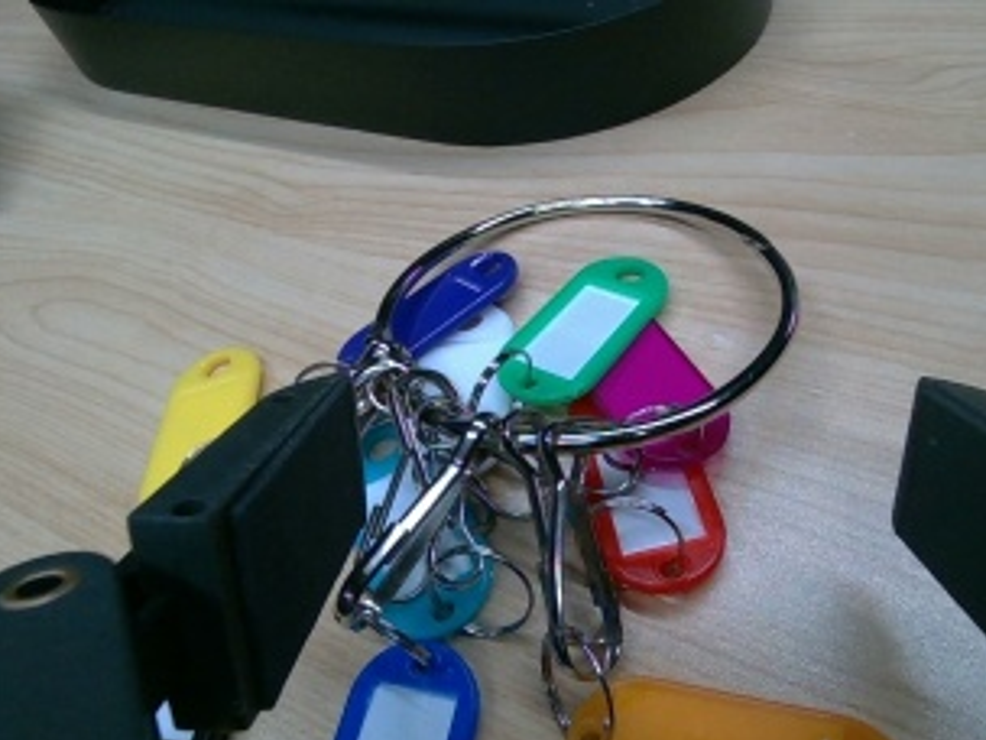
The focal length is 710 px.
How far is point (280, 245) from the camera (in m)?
0.191
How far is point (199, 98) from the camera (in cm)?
24.3
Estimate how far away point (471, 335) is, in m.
0.153
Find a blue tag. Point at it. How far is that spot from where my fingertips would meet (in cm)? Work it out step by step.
Where the fingertips would meet: at (625, 430), depth ≈ 11.2 cm
Blue tag: at (410, 715), depth ≈ 10.8 cm
Ahead = object depth − fingertip depth = 10.8 − 11.2 = -0.4 cm
Right of the fingertips ≈ -3.3 cm
Down from the fingertips ≈ 4.4 cm
Total distance = √(ahead² + right² + down²) = √((-0.4)² + (-3.3)² + 4.4²) = 5.5 cm
